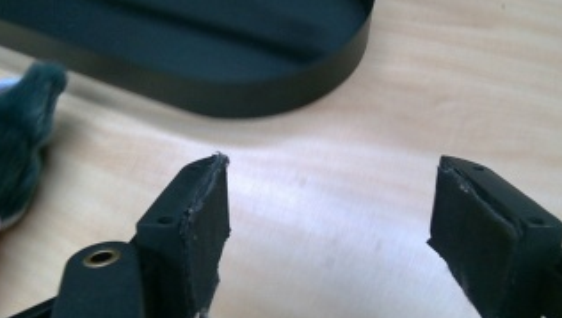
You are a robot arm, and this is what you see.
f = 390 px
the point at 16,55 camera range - 24.6 centimetres
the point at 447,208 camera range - 9.4 centimetres
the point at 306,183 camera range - 18.4 centimetres
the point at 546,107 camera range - 20.1 centimetres
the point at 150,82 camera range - 20.3 centimetres
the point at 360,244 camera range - 16.7 centimetres
